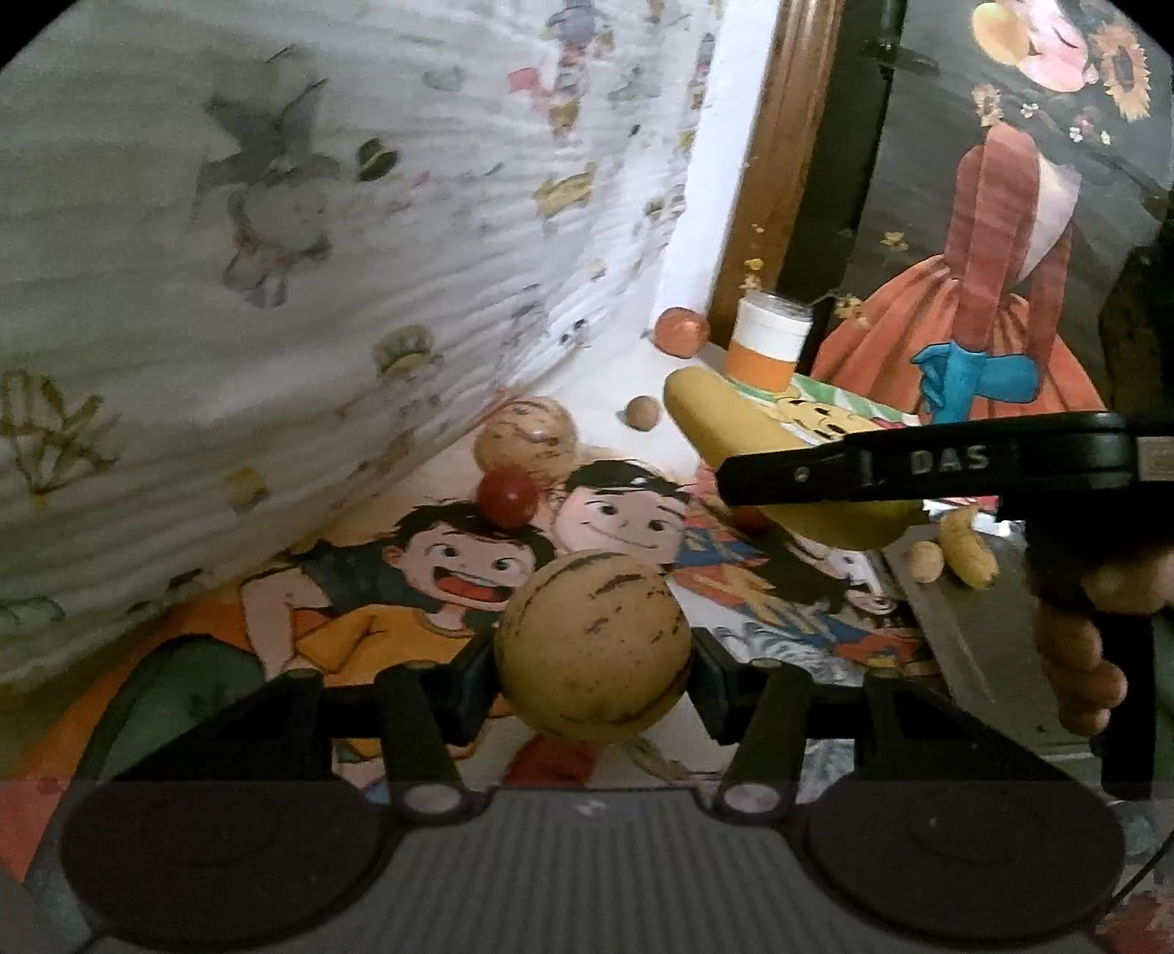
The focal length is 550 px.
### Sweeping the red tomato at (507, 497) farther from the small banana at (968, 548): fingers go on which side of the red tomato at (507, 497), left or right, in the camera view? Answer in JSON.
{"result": "right"}

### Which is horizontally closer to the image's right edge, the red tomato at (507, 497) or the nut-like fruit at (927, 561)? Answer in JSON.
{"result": "the nut-like fruit"}

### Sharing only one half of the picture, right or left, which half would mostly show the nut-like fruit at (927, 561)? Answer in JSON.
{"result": "right"}

